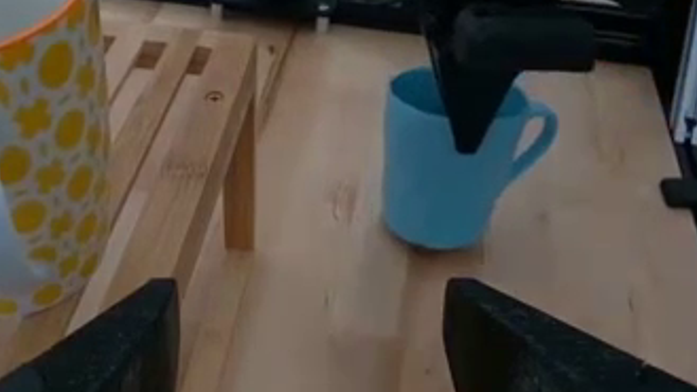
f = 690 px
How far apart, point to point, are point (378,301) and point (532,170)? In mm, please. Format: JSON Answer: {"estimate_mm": 188}
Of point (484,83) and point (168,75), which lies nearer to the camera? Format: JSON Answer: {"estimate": "point (168,75)"}
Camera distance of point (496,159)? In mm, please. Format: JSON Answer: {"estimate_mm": 429}
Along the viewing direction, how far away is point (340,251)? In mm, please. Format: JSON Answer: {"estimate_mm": 473}
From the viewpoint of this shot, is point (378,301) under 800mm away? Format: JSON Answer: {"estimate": true}
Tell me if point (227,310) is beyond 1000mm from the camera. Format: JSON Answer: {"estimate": false}
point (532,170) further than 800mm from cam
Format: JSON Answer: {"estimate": false}
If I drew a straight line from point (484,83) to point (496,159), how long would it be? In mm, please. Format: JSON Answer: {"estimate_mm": 67}
